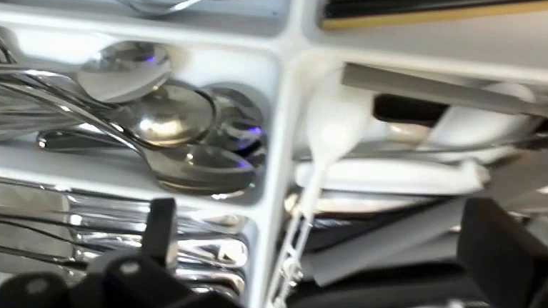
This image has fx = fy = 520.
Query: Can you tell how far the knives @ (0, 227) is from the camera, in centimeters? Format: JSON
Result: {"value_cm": 34.6}
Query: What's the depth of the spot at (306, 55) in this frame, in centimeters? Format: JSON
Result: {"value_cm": 27.6}
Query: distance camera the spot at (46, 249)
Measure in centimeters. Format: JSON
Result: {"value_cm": 34.6}
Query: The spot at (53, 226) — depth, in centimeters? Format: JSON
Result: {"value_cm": 34.2}
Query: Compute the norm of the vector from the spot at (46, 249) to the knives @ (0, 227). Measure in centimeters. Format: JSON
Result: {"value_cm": 3.7}
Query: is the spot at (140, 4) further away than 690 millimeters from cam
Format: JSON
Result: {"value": false}
